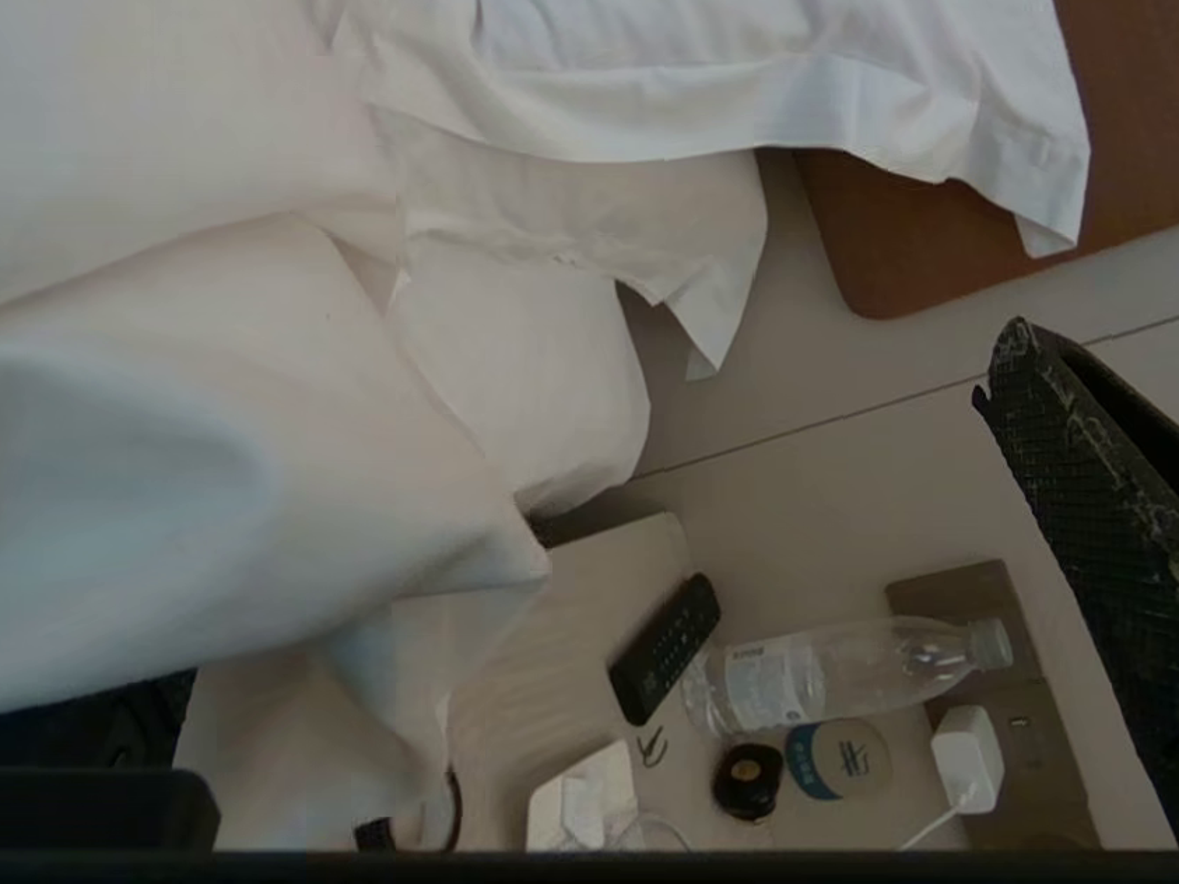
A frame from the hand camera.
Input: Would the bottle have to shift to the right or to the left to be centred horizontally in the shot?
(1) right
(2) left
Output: (2)
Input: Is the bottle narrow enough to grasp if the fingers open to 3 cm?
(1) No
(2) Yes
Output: (1)
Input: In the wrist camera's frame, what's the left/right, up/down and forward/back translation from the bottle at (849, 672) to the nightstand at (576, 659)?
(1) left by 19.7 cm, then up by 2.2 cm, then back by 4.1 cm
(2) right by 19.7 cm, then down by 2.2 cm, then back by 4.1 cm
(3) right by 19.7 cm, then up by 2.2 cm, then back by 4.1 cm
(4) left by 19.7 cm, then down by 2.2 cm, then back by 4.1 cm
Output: (1)
